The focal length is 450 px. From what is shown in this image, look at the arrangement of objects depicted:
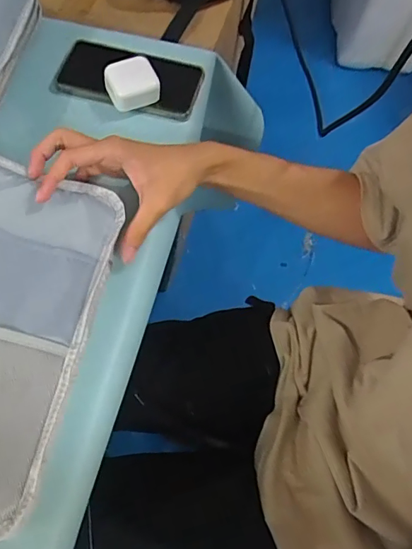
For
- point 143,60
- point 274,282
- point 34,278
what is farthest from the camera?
point 274,282

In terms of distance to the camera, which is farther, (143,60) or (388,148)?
(143,60)

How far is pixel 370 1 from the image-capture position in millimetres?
1539

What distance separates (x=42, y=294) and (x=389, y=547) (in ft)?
1.355

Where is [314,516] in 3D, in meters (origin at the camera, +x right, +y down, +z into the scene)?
(0.110, 0.257, 0.474)

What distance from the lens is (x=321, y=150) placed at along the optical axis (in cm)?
181.1

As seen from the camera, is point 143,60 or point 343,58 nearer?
point 143,60

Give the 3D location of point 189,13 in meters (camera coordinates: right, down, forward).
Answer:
(-0.030, -0.348, 0.650)

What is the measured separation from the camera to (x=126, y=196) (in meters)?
0.485

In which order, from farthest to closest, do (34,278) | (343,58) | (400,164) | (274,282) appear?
(343,58) > (274,282) > (400,164) > (34,278)

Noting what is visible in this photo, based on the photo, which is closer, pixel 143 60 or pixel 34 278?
pixel 34 278

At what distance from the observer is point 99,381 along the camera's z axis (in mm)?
400

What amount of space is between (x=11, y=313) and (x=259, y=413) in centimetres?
33.7

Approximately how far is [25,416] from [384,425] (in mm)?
307

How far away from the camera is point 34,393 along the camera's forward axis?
13.16 inches

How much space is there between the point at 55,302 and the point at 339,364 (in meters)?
0.329

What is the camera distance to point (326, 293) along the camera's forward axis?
1.948ft

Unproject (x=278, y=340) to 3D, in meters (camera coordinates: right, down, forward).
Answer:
(0.085, 0.087, 0.579)

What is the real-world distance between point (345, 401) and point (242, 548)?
0.196 metres

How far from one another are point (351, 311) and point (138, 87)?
13.91 inches

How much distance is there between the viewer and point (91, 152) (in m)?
0.404

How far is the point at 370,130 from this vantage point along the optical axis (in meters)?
1.797

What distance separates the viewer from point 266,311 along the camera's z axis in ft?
1.988
